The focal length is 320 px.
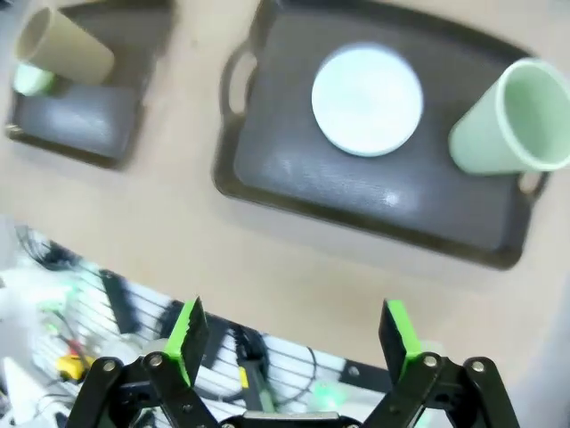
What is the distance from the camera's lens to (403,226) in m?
0.363

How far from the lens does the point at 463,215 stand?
0.350m

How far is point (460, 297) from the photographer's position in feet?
1.161

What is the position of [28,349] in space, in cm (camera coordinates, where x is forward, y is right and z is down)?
(70.7, -80.8, 39.6)

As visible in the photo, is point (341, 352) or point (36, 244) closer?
point (341, 352)

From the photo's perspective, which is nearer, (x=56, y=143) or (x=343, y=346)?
(x=343, y=346)

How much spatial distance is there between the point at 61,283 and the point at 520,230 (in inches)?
35.12

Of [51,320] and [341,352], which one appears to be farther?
[51,320]

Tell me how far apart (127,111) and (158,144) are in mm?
78

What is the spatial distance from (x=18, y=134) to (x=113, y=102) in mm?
283

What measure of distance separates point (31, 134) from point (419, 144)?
668mm

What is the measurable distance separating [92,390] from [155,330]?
0.583m

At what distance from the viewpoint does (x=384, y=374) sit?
508 mm

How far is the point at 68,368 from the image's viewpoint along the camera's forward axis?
22.74 inches

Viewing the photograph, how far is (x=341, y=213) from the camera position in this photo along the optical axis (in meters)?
0.372

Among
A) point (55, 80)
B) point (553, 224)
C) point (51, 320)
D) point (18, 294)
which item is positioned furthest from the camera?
point (51, 320)

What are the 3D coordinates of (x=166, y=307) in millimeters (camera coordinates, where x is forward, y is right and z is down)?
(587, -240, 168)

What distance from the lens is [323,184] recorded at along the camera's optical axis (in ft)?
1.243

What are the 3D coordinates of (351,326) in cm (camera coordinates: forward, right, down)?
(38.3, 7.8, 13.2)

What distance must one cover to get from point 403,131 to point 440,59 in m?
0.139

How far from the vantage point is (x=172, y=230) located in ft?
1.388

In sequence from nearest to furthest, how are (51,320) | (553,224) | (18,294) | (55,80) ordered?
(553,224), (55,80), (18,294), (51,320)

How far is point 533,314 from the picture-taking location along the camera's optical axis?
0.332 metres
